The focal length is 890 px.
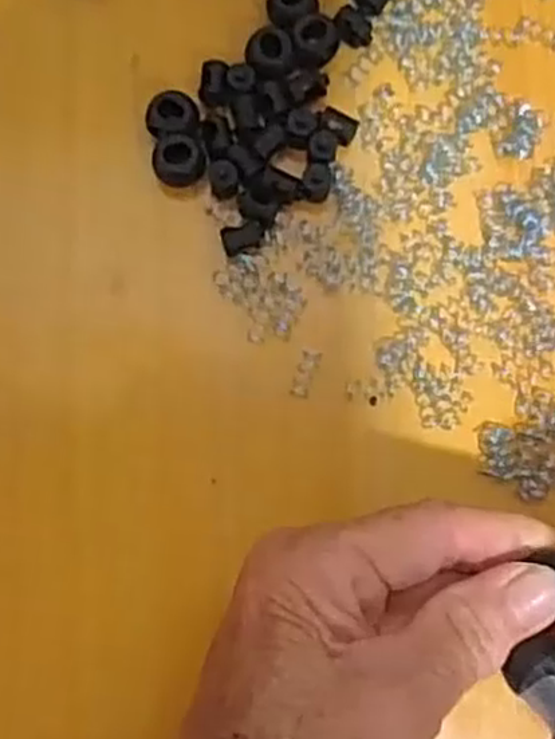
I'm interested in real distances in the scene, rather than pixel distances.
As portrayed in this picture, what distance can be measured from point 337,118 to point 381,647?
0.180 m

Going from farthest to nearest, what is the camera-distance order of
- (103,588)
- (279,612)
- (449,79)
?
(449,79)
(103,588)
(279,612)

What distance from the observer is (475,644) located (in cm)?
21.8

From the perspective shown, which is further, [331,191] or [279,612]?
[331,191]

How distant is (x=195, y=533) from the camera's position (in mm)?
290

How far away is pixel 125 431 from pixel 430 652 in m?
0.129

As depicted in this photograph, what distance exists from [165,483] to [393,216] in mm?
118

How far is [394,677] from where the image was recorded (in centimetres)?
20.8

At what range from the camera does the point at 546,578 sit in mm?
226

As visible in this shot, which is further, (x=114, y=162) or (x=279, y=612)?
(x=114, y=162)

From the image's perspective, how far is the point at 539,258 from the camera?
0.302 meters

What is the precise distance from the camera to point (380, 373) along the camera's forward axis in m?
0.296

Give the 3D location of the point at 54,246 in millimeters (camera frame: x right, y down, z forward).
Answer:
(-76, -42, 307)

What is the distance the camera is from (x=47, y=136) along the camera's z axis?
1.035 feet

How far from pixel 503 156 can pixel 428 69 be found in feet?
0.134

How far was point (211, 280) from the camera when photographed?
11.87 inches

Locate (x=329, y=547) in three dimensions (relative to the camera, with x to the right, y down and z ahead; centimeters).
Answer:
(1.3, 4.5, 22.5)

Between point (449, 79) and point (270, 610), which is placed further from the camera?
point (449, 79)

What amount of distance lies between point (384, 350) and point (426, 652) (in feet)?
0.369

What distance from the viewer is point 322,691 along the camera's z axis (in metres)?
0.205

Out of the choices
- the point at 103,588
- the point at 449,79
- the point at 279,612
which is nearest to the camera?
the point at 279,612

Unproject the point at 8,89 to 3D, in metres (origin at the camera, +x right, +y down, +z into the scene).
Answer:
(-0.095, -0.099, 0.319)

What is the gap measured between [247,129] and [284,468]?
116 millimetres
